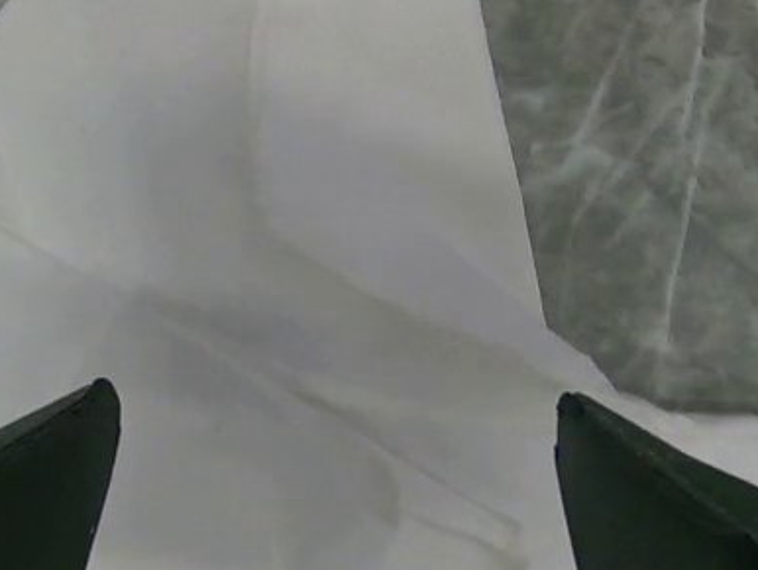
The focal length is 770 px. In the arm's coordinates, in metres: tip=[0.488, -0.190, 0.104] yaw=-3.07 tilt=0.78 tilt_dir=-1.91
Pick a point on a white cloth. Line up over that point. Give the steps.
White cloth: pixel (213, 181)
Where the gripper would land: (239, 326)
Offset right in the picture ≈ -0.007 m
Offset up in the picture ≈ 0.043 m
Picture right, in the arm's axes = (cos(yaw), sin(yaw)) = (cos(-3.07), sin(-3.07)) = (-0.997, -0.072)
Picture up, in the arm's axes = (-sin(yaw), cos(yaw)) = (0.072, -0.997)
Move = offset right × picture right + offset up × picture up = -0.007 × (-0.997, -0.072) + 0.043 × (0.072, -0.997) = (0.010, -0.042) m
New position = tip + move = (0.488, -0.190) + (0.010, -0.042) = (0.498, -0.232) m
Distance to move = √(0.010² + (-0.042)²) = 0.043 m
Lined up before the move (within 0.02 m)? 0.043 ≥ 0.02, so no
